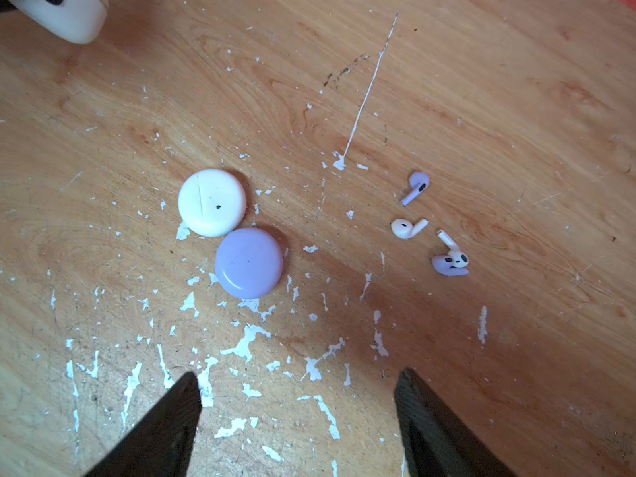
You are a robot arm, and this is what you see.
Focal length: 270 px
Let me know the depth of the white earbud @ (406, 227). From where the picture was taken, the white earbud @ (406, 227) is about 22.5cm away.
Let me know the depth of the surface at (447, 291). From where the picture was taken, the surface at (447, 291) is about 23.4cm away.
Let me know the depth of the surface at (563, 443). From where the picture was taken, the surface at (563, 443) is about 22.9cm away.
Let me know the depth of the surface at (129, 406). From where the picture was taken, the surface at (129, 406) is about 17.7cm away.
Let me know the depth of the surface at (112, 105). From where the picture was taken, the surface at (112, 105) is about 21.1cm away.
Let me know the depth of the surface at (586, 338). From where the picture was taken, the surface at (586, 338) is about 24.9cm away.
